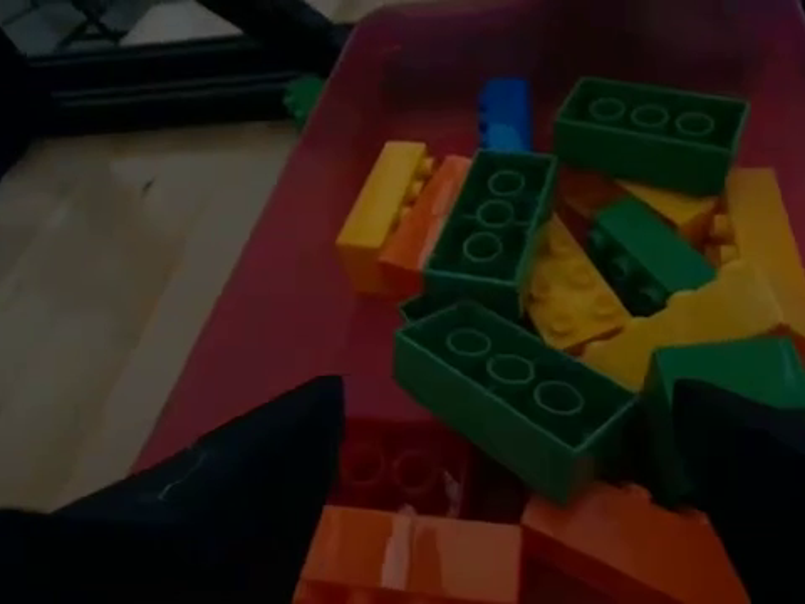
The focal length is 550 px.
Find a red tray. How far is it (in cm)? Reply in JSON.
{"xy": [294, 329], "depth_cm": 18.5}
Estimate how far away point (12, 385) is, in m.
0.232
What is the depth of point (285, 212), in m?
0.186
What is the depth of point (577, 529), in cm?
12.7
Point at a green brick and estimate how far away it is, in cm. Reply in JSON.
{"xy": [651, 135], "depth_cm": 19.4}
